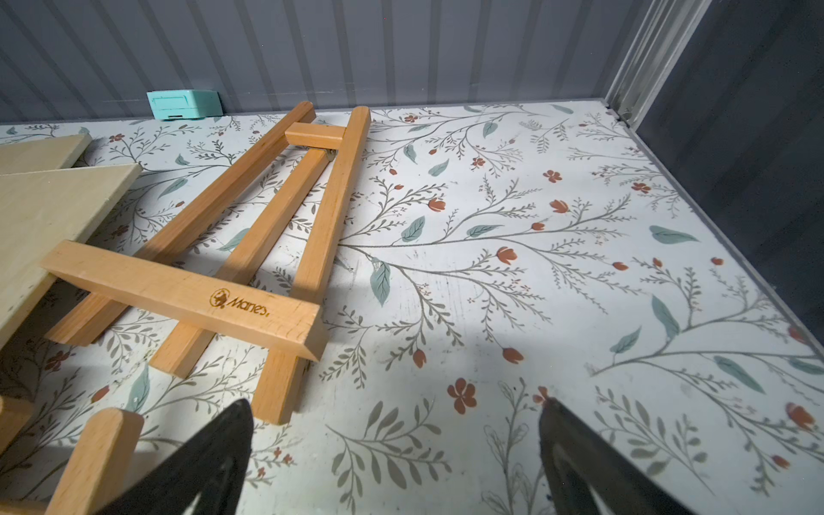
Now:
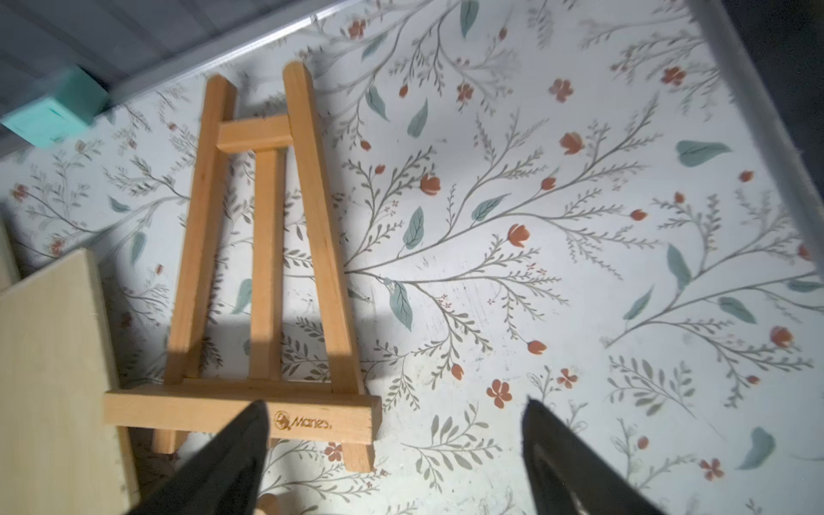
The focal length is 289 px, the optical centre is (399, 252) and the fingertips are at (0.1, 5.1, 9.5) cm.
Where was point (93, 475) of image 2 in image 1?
out of view
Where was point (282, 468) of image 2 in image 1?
[165, 416]
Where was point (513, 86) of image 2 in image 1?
[516, 167]
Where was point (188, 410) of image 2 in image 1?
[134, 270]
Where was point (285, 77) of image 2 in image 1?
[353, 113]
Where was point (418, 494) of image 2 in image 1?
[321, 507]
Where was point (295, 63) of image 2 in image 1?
[364, 107]
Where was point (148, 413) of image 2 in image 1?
[91, 263]
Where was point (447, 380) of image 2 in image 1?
[405, 365]
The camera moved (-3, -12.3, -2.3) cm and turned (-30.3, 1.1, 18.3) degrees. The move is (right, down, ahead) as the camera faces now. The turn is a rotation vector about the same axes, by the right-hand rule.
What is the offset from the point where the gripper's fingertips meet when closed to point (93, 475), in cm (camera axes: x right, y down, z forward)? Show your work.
Same point in image 1: out of view, so can't triangulate
Depth ~ 20.4 cm
Right of the camera ~ -21.6 cm
Down from the camera ~ 14.7 cm
From the fingertips = (right, down, depth) - fingertips = (-21.6, 14.7, 20.4) - (0.1, 5.1, 9.5) = (-21.7, 9.6, 10.9) cm
Would the fingertips close on that exact spot? no
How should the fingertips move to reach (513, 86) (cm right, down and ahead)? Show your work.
Same point in image 1: (516, 167)
Lens distortion: small
With the camera's turn undone = (516, 167) rotated by (30.3, -1.1, -18.3) degrees = (482, -105)
Parallax in y = -105 - 86 = -191 px
Pixels from centre = -105 - 252 = -357 px
Depth = (focal length * move down - pixels from centre * move ahead) / parallax = (289 * (-12.3) - (-357) * (-2.3)) / (-191) = (-3554.7 - 821.1) / (-191) = -4375.8 / (-191) = 22.9 cm
Right of the camera ~ 9.1 cm
Down from the camera ~ -12.3 cm
From the fingertips = (right, down, depth) - fingertips = (9.1, -12.3, 22.9) - (0.1, 5.1, 9.5) = (9.0, -17.4, 13.4) cm
Would the fingertips close on that exact spot? no
